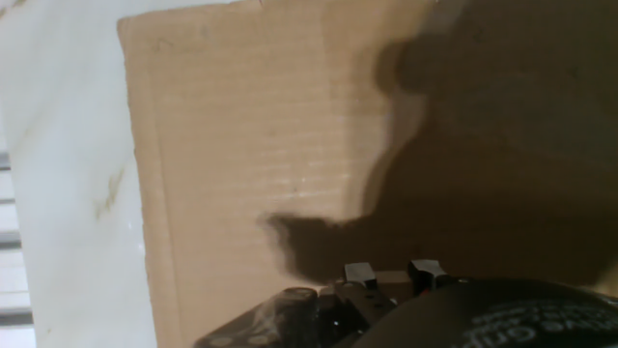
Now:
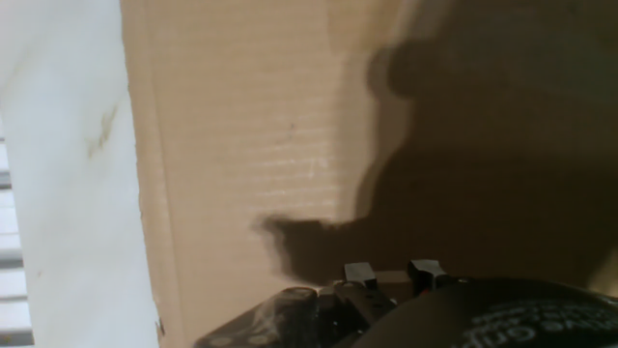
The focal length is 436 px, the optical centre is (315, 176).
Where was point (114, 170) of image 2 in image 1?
[120, 231]
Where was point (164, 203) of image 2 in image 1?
[169, 264]
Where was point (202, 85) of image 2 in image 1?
[206, 149]
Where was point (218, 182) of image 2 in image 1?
[222, 243]
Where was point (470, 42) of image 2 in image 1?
[470, 107]
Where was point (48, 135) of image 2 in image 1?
[57, 197]
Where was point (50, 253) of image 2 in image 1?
[59, 311]
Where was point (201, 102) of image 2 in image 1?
[205, 166]
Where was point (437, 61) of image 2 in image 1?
[437, 126]
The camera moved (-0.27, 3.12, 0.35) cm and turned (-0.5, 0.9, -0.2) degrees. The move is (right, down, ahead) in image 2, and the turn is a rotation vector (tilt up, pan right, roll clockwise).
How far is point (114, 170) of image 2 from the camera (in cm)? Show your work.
Same point in image 1: (120, 231)
Lens distortion: small
With the camera's turn undone = (120, 231) rotated by (0.5, -0.9, 0.2) degrees = (112, 227)
Disparity in y = 227 - 170 = 57 px
Pixels from centre = 227 - 176 = 51 px
Depth = (focal length * move down - pixels from centre * move ahead) / disparity = (436 * 3.12 - 51 * 0.35) / 57 = (1360.32 - 17.85) / 57 = 1342.47 / 57 = 23.6 cm
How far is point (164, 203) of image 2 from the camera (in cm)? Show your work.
Same point in image 1: (169, 264)
Lens distortion: small
With the camera's turn undone = (169, 264) rotated by (0.5, -0.9, 0.2) degrees = (161, 260)
Disparity in y = 260 - 203 = 57 px
Pixels from centre = 260 - 176 = 84 px
Depth = (focal length * move down - pixels from centre * move ahead) / disparity = (436 * 3.12 - 84 * 0.35) / 57 = (1360.32 - 29.4) / 57 = 1330.92 / 57 = 23.3 cm
